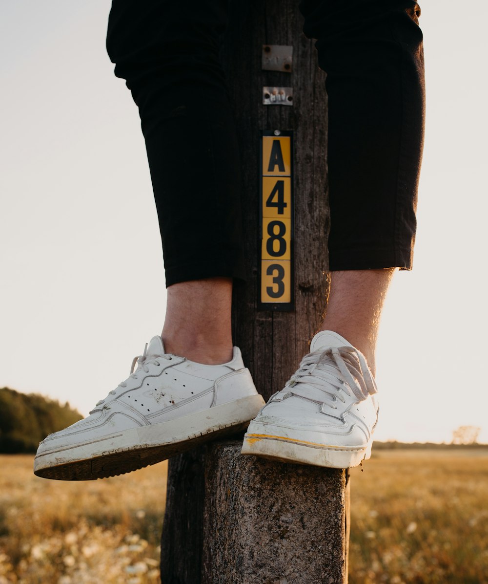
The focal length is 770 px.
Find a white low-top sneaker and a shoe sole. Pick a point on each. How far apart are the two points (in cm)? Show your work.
White low-top sneaker: pixel (152, 417), depth: about 88.9 cm
Shoe sole: pixel (146, 443), depth: about 87.5 cm
Gap in the image plane: about 2.9 cm
Depth gap = 88.9 - 87.5 = 1.4 cm
Straight-line distance = sqrt(gap in the image plane^2 + depth gap^2) = sqrt(2.9^2 + 1.4^2) = 3.2 cm
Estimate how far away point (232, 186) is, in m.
0.935
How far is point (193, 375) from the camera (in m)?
0.910
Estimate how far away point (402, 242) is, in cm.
86.9
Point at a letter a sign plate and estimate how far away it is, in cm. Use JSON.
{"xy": [275, 221], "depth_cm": 108.1}
